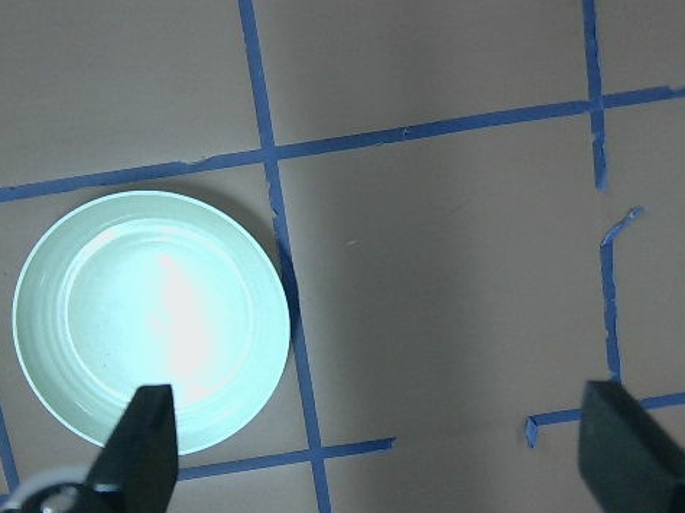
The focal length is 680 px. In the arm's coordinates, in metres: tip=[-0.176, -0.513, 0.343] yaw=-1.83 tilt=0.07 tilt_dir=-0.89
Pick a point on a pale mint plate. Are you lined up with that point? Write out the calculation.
Pale mint plate: at (145, 289)
Going straight down, the gripper lands at: (335, 220)
Offset right in the picture ~ -0.141 m
Offset up in the picture ~ -0.048 m
Picture right, in the arm's axes = (cos(yaw), sin(yaw)) = (cos(-1.83), sin(-1.83)) = (-0.256, -0.967)
Picture up, in the arm's axes = (-sin(yaw), cos(yaw)) = (0.967, -0.256)
Move = offset right * picture right + offset up * picture up = -0.141 * (-0.256, -0.967) + (-0.048) * (0.967, -0.256) = (-0.010, 0.149) m
Target = tip + move = (-0.176, -0.513) + (-0.010, 0.149) = (-0.186, -0.364) m
Length of the move = sqrt((-0.010)**2 + 0.149**2) = 0.149 m
Lined up (within 0.02 m)? 0.149 >= 0.02, so no
